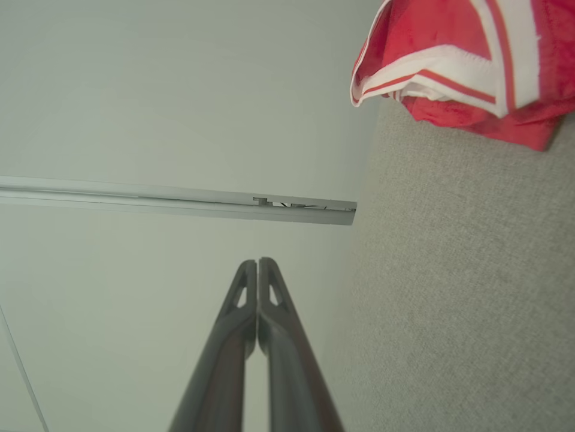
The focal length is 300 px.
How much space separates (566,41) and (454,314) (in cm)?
15.4

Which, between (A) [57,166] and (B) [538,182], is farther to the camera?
(A) [57,166]

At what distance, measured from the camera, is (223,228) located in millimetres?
782

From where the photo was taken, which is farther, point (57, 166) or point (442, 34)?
point (57, 166)

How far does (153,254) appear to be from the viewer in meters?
0.788

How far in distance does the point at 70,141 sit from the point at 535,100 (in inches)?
32.22

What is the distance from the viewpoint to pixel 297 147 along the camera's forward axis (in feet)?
2.354

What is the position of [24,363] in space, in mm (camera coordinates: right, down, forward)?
(-929, 520, 876)

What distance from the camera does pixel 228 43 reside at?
2.046ft

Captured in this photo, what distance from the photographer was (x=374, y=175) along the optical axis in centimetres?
38.4

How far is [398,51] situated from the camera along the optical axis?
8.96 inches

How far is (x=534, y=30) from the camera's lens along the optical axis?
0.134 m

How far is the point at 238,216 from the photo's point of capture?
771 millimetres

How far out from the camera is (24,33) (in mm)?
562

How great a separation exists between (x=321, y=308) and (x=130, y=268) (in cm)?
58.1

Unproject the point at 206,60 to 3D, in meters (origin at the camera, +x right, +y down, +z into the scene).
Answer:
(-0.177, -0.331, 0.630)

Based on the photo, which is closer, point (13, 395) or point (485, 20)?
point (485, 20)

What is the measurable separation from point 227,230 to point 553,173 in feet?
2.290

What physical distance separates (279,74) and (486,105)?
0.568 m

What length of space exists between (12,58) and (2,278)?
62.7 centimetres

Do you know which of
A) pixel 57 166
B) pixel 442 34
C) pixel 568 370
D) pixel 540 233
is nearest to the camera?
pixel 568 370

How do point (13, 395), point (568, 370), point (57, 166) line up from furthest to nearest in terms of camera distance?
point (13, 395) → point (57, 166) → point (568, 370)

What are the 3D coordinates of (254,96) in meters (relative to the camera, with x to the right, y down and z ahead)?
(-0.078, -0.265, 0.666)
